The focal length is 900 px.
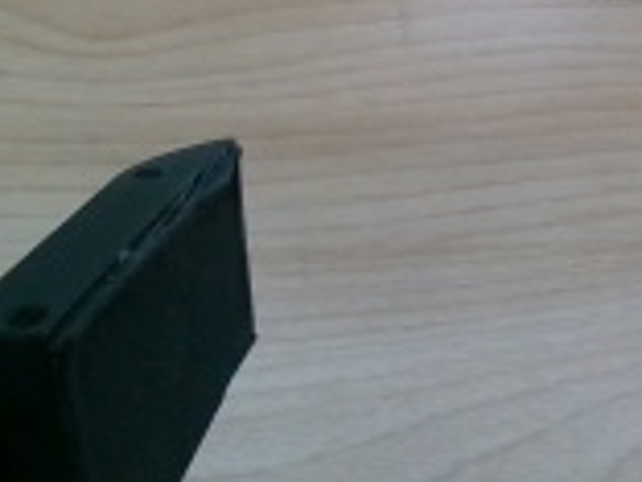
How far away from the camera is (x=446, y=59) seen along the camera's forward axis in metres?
0.187

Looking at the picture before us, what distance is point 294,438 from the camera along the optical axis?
14.7 centimetres

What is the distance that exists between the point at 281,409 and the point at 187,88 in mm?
67

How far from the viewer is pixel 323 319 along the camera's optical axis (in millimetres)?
157

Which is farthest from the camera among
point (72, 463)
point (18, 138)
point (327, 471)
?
point (18, 138)

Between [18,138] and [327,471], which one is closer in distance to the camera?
[327,471]

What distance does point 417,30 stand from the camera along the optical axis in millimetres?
191

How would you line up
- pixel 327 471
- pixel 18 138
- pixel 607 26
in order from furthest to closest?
pixel 607 26, pixel 18 138, pixel 327 471

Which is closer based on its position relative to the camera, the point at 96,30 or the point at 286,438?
the point at 286,438

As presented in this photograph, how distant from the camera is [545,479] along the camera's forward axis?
0.144 m

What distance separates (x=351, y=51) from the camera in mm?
187

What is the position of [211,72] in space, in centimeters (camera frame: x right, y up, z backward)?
(-2.1, 3.3, -18.2)

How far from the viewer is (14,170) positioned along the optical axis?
169 mm

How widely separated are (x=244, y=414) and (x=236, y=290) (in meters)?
0.051

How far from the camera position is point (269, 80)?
182 millimetres

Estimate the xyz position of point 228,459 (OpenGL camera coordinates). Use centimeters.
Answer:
(-1.3, -3.3, -14.6)

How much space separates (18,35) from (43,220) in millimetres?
42

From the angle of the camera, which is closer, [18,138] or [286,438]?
[286,438]

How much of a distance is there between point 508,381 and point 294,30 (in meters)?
0.086

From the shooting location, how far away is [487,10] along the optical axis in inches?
7.68

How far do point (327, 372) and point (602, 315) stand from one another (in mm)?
50

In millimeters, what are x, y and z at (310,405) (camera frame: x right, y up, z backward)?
(-1, -26, -150)

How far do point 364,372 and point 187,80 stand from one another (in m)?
0.069
